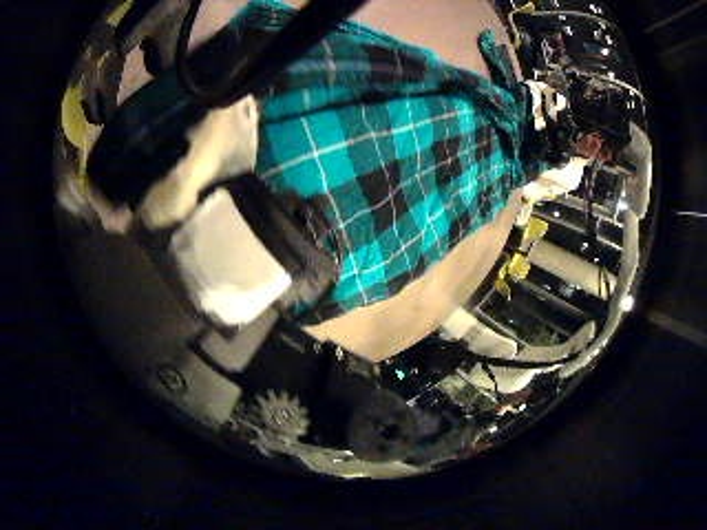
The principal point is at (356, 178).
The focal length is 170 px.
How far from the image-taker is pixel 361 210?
0.118m

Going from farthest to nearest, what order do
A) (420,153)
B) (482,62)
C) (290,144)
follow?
(482,62) > (420,153) > (290,144)

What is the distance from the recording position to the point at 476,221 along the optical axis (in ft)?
0.634

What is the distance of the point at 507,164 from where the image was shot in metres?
0.235

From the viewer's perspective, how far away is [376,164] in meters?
0.123

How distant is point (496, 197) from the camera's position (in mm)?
223

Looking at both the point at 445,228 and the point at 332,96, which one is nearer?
the point at 332,96

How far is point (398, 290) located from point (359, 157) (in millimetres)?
125

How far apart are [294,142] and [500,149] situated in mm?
296

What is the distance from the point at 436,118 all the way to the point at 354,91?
0.274 feet

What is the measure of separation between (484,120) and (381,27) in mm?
174

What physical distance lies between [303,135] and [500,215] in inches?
17.68

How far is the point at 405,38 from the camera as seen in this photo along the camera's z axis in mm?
131

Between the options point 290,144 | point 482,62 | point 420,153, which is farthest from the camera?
point 482,62

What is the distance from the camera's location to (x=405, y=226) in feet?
0.449

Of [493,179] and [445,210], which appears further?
[493,179]

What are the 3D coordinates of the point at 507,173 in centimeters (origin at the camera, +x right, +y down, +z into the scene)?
(27.7, -1.0, 23.9)

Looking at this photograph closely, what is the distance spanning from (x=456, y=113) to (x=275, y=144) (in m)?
0.174

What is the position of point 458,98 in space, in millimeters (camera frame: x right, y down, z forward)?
(111, -87, 153)

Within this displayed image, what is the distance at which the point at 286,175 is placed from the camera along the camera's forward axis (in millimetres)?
98

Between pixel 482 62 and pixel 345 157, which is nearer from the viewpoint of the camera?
pixel 345 157

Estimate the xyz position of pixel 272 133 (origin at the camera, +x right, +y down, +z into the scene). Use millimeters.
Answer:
(-51, -27, 93)

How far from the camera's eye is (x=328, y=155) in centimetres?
10.8
